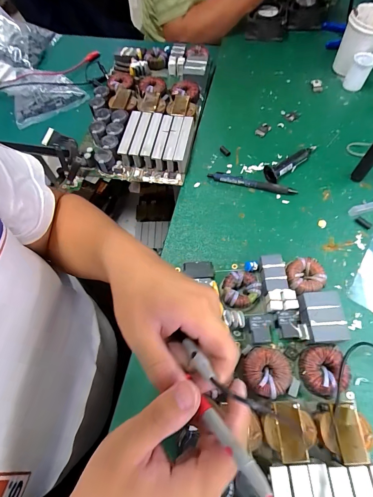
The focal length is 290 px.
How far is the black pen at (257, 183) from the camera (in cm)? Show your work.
Opposite edges: (207, 175), (297, 193)
Physical size parallel to the image plane ≈ 14.5 cm
Size in pixels = √((297 - 207)² + (193 - 175)²) = 92 px
Depth = focal length · physical size / size in pixels = 290 · 14.5 / 92 = 45.7 cm
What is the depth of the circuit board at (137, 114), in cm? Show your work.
Opposite edges: (64, 187), (206, 49)
Physical size parallel to the image plane ≈ 36.4 cm
Size in pixels = √((206 - 64)² + (187 - 49)²) = 198 px
Depth = focal length · physical size / size in pixels = 290 · 36.4 / 198 = 53.3 cm
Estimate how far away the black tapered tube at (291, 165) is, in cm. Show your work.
Opposite edges: (263, 172), (316, 148)
Physical size parallel to the image plane ≈ 9.3 cm
Size in pixels = √((316 - 263)² + (172 - 148)²) = 58 px
Depth = focal length · physical size / size in pixels = 290 · 9.3 / 58 = 46.5 cm
